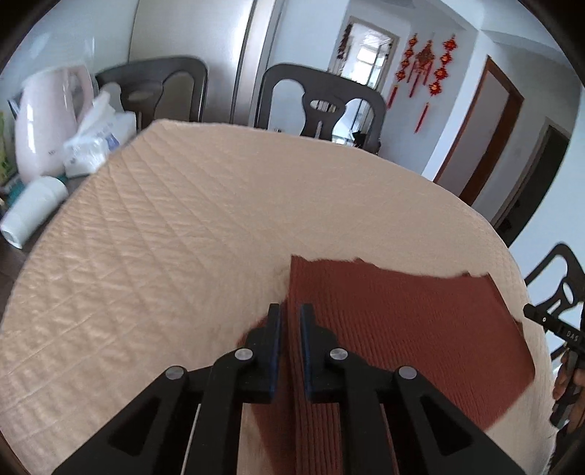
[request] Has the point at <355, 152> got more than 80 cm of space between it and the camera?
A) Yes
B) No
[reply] B
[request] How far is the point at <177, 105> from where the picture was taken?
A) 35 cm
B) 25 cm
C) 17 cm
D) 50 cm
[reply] D
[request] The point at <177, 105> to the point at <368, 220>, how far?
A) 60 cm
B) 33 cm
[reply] A
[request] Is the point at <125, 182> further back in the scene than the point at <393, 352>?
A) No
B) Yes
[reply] B
